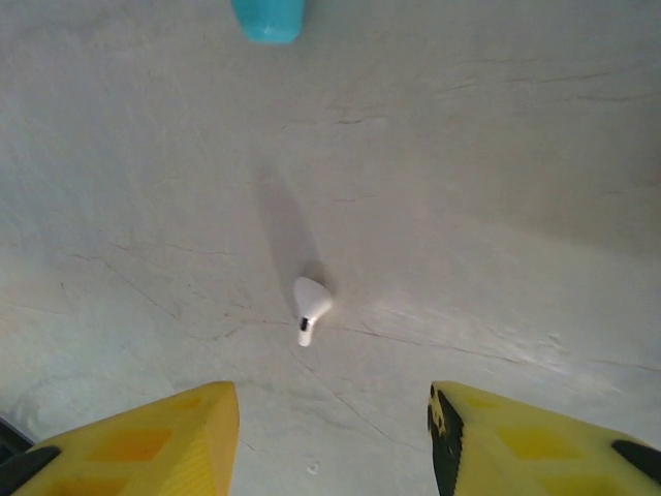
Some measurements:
camera to the loose earbud at pixel (309, 301) distance pls
Give it in cm. Round it.
16 cm
How much larger is the depth of the spot at (280, 295) than that of the spot at (629, 160) in cm? Round it.
7 cm
How far is the spot at (410, 448) from where the picture was taken in cm? Round it.
17 cm
Would you say the spot at (448, 176) lies more than 6 cm from where the camera is? Answer yes or no.
yes
